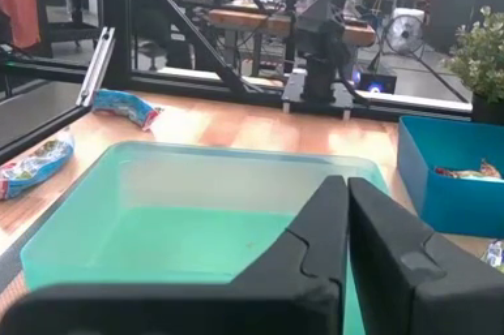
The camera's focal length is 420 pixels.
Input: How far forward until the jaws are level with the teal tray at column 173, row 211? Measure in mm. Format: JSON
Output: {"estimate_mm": 273}
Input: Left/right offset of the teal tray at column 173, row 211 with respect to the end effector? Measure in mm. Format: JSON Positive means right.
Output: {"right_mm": -148}
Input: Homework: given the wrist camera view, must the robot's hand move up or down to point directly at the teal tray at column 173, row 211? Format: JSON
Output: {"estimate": "down"}
